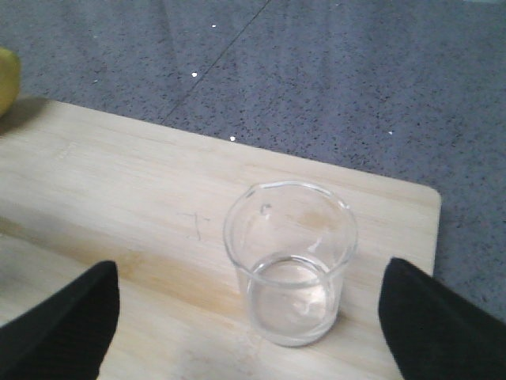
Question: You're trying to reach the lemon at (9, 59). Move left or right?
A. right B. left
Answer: B.

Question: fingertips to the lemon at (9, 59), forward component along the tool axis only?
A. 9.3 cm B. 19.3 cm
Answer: B.

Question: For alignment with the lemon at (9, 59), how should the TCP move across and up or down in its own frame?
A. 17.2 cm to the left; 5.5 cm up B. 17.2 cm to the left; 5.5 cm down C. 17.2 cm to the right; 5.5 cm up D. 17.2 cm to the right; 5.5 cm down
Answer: A.

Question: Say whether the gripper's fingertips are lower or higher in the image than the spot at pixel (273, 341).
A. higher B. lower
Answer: A.

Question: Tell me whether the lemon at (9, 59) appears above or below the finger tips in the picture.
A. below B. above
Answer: B.

